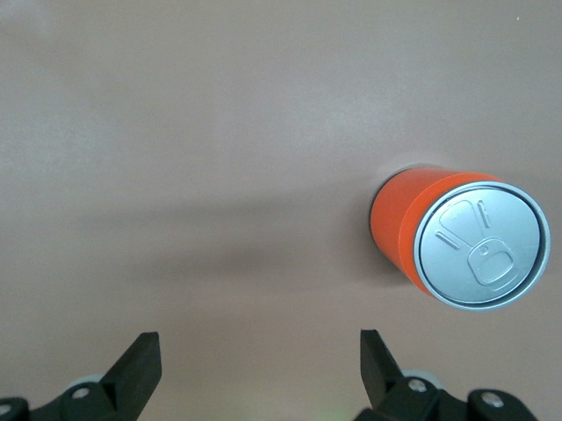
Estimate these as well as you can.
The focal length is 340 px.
distance from camera to pixel (221,310) (cm)?

Estimated at 66 centimeters.

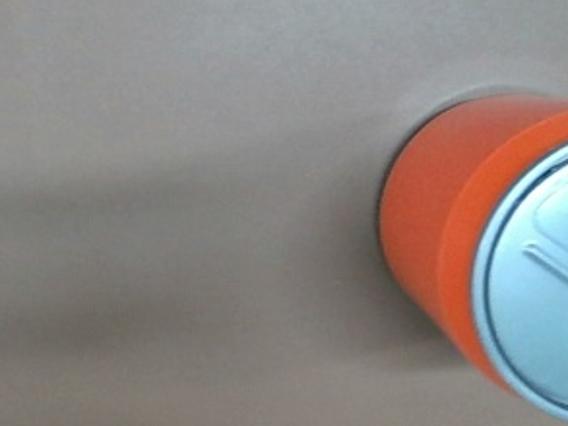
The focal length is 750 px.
distance from camera to pixel (386,366) (cm)?

Estimated at 63 centimeters.

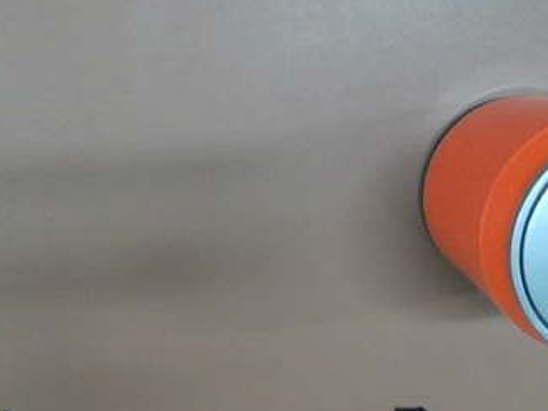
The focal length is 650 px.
distance from camera to pixel (19,162) (cm)?

Estimated at 61 centimeters.

